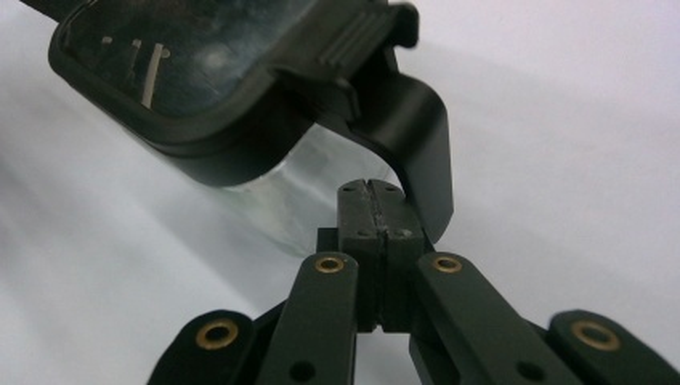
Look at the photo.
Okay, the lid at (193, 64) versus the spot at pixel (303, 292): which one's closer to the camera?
the spot at pixel (303, 292)
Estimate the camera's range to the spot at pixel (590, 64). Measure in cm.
15.7cm
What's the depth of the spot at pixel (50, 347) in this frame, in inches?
5.9in
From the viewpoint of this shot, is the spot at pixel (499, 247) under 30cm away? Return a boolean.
true
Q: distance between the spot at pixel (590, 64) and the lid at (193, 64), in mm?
168mm
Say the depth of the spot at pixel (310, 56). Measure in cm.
7.9cm
